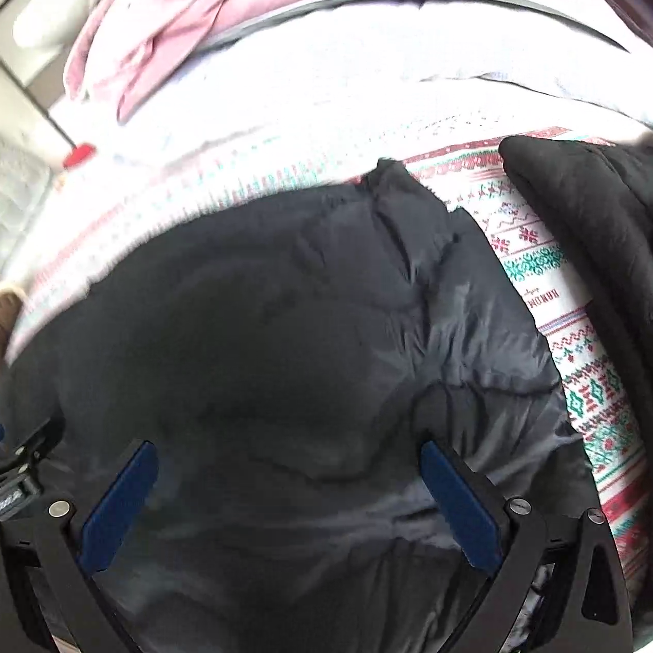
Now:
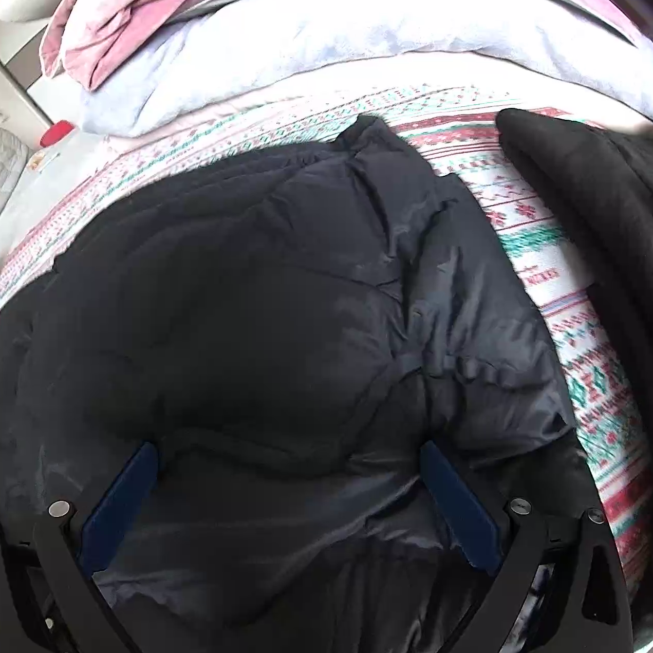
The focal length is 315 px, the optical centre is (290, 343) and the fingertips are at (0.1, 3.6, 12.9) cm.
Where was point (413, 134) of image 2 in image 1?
[426, 166]
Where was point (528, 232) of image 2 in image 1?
[531, 256]
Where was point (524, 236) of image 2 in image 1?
[526, 261]
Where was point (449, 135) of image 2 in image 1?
[458, 164]
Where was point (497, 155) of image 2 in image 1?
[502, 181]
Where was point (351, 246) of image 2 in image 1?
[376, 277]
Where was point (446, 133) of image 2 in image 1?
[455, 162]
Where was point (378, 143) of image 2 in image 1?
[396, 186]
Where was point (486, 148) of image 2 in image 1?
[493, 175]
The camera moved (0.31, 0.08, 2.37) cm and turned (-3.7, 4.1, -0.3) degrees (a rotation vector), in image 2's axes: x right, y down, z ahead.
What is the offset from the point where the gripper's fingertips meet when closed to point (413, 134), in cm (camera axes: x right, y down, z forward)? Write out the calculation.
Same point in image 1: (426, 166)
Lens distortion: too large to triangulate
Depth by eye ~ 21.0 cm
Right of the camera ~ 10.5 cm
Down from the camera ~ -17.8 cm
From the fingertips = (right, down, depth) - fingertips = (10.5, -17.8, 21.0) - (0.1, 3.6, 12.9) = (10.4, -21.4, 8.1) cm
Between the fingers? no
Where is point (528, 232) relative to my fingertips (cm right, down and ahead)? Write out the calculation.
Same point in image 1: (531, 256)
Lens distortion: large, but it mostly cancels out here
Without the rotation = (531, 256) rotated by (3.7, -4.1, 0.3) degrees = (502, 240)
Shift in x = 502 - 528 = -26 px
Pixels from centre = 502 - 290 = 212 px
Depth = (focal length * move right - pixels from centre * move ahead) / shift = (315 * 0.31 - 212 * 2.37) / (-26) = (97.65 - 502.44) / (-26) = -404.79 / (-26) = 15.6 cm
Right of the camera ~ 16.0 cm
Down from the camera ~ -7.4 cm
From the fingertips = (right, down, depth) - fingertips = (16.0, -7.4, 15.6) - (0.1, 3.6, 12.9) = (15.9, -11.0, 2.7) cm
Between the fingers? no
